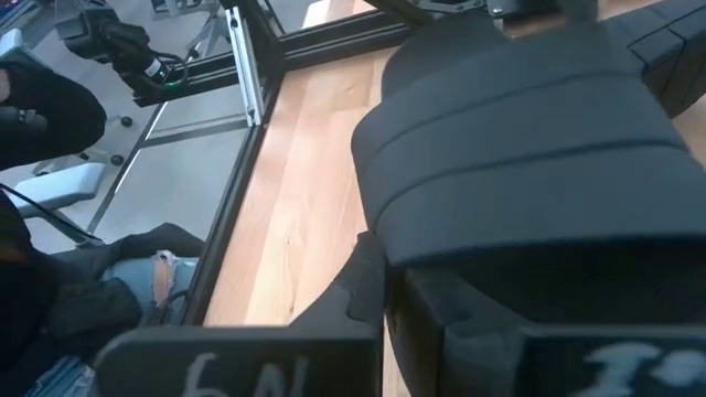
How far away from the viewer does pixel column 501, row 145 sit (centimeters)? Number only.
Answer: 8
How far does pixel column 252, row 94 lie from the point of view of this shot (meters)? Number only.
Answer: 0.47
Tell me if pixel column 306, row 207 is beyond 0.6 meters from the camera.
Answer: no
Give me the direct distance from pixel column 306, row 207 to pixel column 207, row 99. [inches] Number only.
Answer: 79
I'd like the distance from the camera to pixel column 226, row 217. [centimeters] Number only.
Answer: 39
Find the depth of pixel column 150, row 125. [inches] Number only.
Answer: 85
